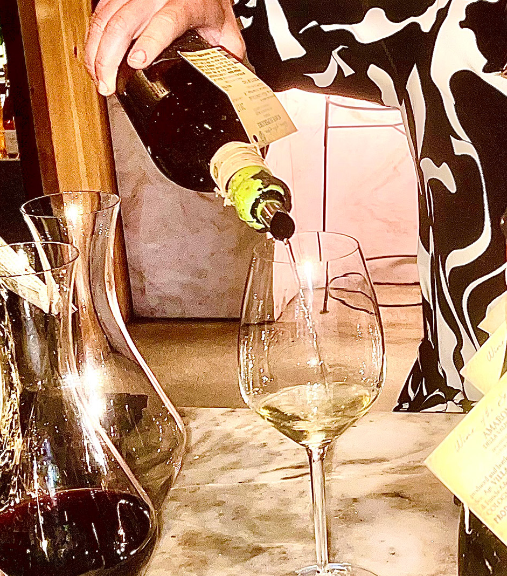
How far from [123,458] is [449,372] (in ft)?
2.37

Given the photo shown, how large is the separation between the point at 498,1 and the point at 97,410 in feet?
2.77

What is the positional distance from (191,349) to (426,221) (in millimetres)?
2034

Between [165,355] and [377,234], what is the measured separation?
0.74 metres

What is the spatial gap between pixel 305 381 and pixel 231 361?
2539mm

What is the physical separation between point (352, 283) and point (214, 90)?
1.32 ft

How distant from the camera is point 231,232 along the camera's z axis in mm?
3424

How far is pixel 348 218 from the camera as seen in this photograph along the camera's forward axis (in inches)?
131

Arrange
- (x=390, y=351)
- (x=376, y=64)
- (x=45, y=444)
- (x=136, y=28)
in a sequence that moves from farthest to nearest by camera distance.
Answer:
1. (x=390, y=351)
2. (x=376, y=64)
3. (x=136, y=28)
4. (x=45, y=444)

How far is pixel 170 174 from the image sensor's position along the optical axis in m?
1.22

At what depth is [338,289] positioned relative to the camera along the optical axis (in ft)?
2.50

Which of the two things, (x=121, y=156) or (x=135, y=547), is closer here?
(x=135, y=547)

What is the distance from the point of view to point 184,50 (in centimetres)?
106

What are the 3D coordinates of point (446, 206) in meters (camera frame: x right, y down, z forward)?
(0.24, -0.10, 1.36)

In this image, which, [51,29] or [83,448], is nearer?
[83,448]

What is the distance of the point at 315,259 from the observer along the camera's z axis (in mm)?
758

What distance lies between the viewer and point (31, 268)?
0.74 m

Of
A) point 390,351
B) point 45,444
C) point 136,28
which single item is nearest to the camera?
point 45,444

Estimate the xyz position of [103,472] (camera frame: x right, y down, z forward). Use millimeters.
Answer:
(-98, 120, 731)

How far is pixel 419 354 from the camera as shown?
144 centimetres

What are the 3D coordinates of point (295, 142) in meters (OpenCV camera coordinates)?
(0.12, -0.43, 3.22)

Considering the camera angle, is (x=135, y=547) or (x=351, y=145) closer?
(x=135, y=547)

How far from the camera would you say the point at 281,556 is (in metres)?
0.84
